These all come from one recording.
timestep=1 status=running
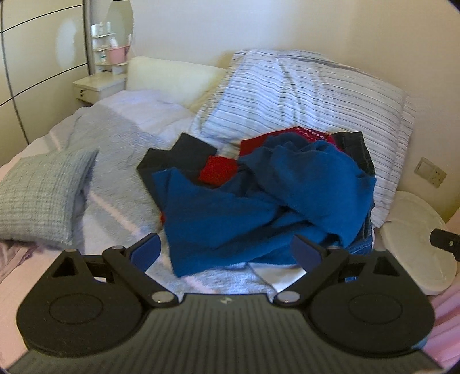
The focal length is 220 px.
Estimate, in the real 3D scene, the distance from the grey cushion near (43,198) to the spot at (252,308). Around 616 mm.
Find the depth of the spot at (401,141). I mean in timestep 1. Depth: 510 mm.
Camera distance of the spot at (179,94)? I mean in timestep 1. Looks like 949 mm.
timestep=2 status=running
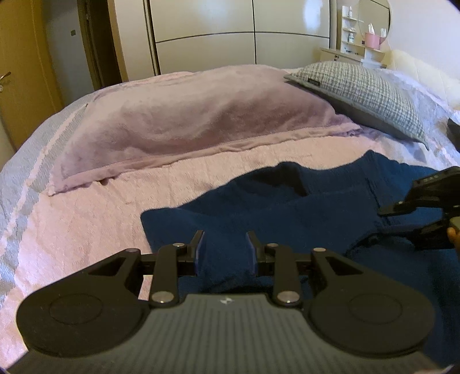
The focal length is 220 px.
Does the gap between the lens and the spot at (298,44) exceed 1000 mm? yes
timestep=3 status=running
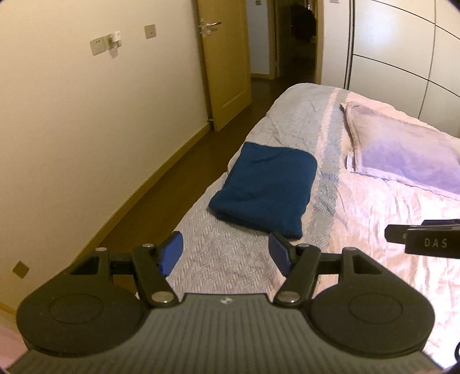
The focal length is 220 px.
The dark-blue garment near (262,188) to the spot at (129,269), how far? Somewhere around 490 mm.
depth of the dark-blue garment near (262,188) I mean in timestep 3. About 555 mm.
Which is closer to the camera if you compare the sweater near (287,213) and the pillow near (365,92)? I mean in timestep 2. The sweater, by the look of it.
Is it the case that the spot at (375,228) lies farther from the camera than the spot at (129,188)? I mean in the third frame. no
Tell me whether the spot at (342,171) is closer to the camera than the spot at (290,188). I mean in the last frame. no
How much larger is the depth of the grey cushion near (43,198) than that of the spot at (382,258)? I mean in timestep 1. 348 mm behind.
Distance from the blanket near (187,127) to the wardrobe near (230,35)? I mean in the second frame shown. About 1631 mm.
